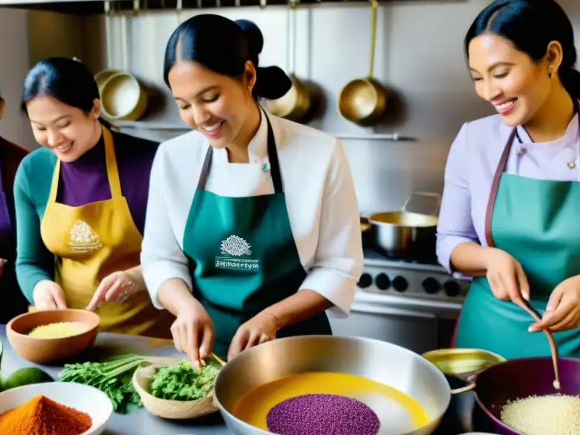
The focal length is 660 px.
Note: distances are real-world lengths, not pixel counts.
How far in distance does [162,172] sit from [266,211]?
0.92 ft

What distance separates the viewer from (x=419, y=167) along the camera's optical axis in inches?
123

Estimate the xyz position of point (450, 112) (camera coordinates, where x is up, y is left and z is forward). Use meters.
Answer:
(0.48, -0.73, 3.04)

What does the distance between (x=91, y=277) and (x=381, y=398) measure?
101 centimetres

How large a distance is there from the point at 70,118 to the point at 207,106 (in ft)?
1.80

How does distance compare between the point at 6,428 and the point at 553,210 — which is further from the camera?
the point at 553,210

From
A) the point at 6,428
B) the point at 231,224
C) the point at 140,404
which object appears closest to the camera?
the point at 6,428

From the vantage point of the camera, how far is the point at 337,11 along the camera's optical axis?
317 cm

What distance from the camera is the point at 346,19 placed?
3156 millimetres

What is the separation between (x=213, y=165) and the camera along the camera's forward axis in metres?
1.66

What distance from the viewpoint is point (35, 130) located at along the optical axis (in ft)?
5.86

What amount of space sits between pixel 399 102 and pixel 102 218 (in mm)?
1693

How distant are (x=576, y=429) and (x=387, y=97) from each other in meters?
2.24

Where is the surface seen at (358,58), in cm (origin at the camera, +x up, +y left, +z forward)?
(75, -33, 316)

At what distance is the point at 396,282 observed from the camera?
2.80 m

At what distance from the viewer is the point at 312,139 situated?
64.7 inches

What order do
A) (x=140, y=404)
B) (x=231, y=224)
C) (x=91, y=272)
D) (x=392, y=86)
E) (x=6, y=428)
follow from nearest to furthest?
(x=6, y=428) → (x=140, y=404) → (x=231, y=224) → (x=91, y=272) → (x=392, y=86)

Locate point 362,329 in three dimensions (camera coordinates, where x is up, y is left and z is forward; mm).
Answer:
(-486, -316, 2892)

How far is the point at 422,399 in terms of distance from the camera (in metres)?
1.21

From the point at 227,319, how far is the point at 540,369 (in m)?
0.74

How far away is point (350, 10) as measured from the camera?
3139 mm

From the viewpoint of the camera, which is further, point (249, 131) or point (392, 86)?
point (392, 86)

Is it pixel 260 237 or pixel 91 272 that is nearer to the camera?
pixel 260 237
